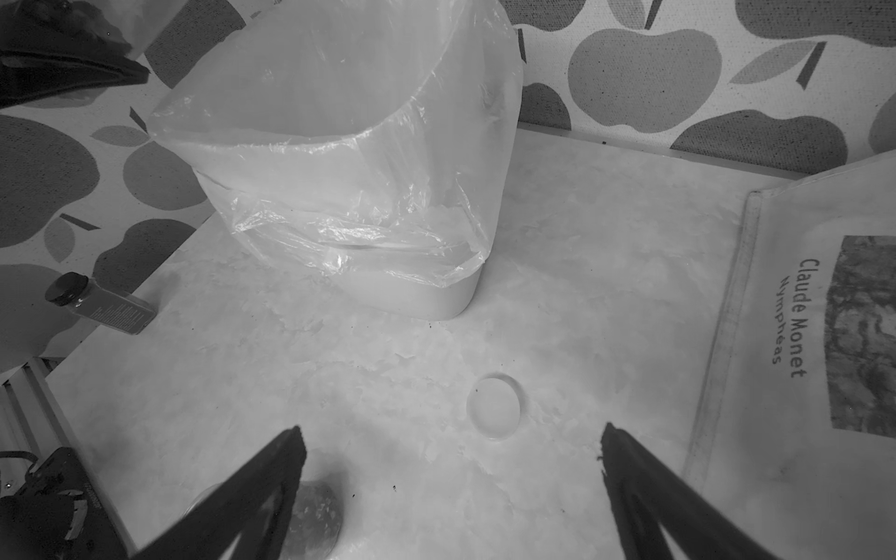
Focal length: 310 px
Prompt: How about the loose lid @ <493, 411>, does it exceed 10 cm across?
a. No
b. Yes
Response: a

